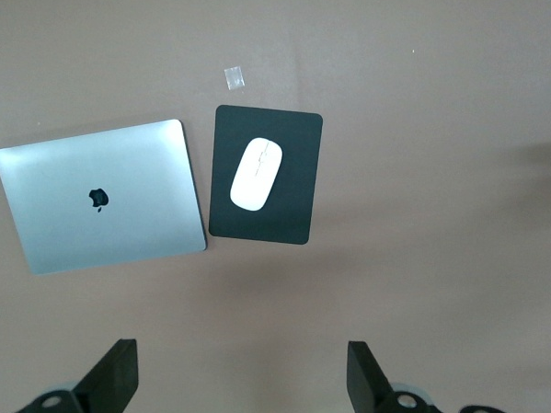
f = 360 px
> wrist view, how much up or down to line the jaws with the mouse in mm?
up 106
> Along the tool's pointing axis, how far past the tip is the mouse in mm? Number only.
397
